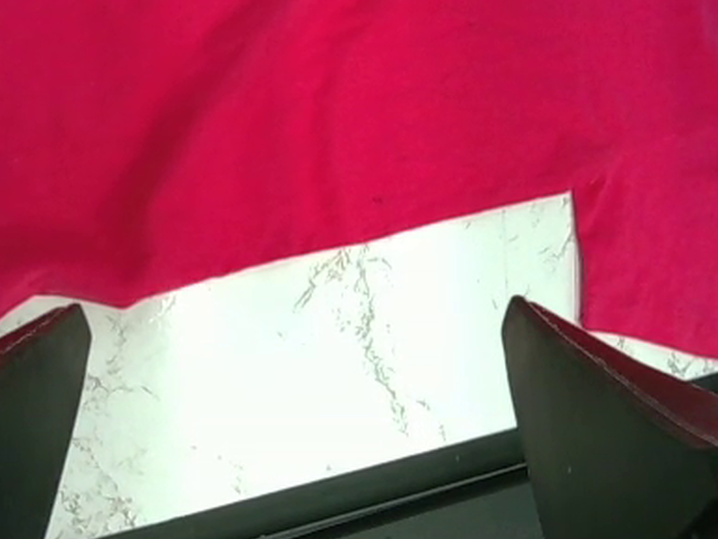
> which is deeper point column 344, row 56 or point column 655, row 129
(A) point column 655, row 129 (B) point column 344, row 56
A
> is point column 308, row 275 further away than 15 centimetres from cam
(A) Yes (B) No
A
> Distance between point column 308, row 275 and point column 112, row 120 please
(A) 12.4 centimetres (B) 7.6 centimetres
A
